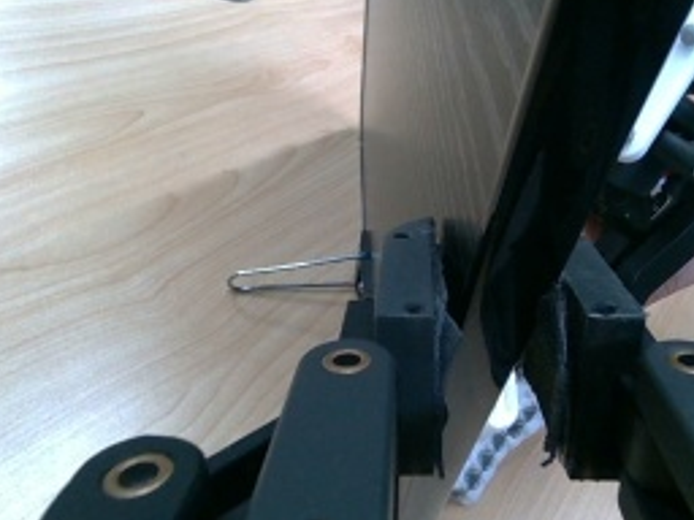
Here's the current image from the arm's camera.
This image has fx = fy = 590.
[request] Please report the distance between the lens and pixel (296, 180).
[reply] Approx. 14.7 inches
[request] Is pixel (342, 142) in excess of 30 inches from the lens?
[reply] Nope
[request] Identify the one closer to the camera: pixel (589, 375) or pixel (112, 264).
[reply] Pixel (589, 375)
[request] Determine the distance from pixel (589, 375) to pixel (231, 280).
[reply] Approx. 10.0 inches
